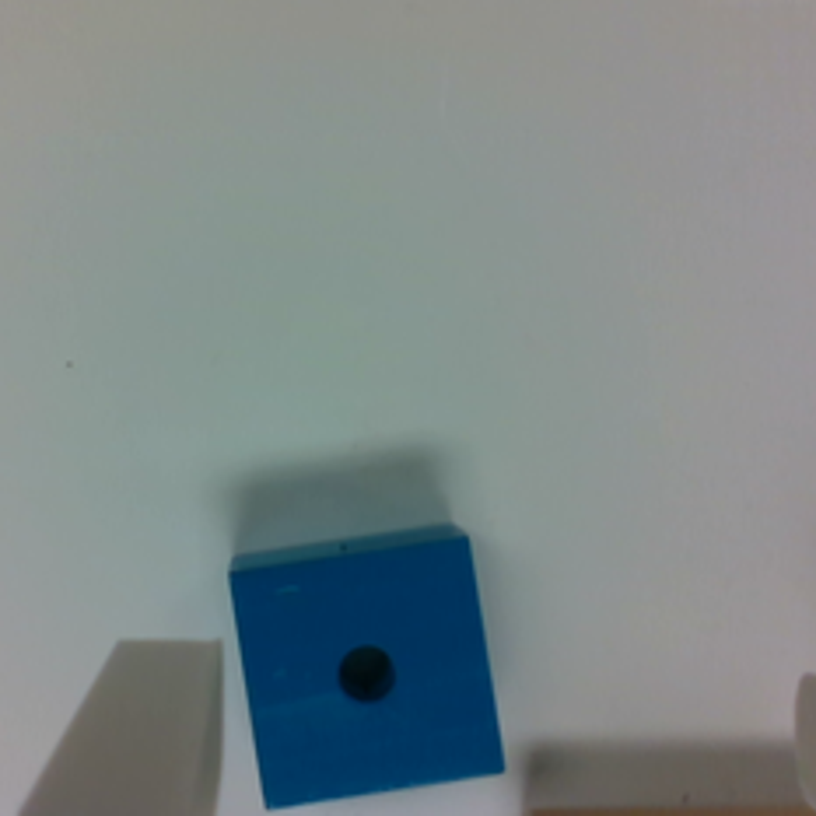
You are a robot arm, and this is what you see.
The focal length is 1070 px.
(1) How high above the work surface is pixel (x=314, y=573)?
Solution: It's 0.028 metres up.
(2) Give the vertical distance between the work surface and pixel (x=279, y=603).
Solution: It's 0.029 metres up.
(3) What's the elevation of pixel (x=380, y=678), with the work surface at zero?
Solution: Its height is 0.018 metres.
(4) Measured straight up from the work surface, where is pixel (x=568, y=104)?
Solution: It's 0.000 metres up.
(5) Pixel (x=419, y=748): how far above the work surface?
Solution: Its height is 0.028 metres.
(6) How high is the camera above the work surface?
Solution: It's 0.333 metres up.
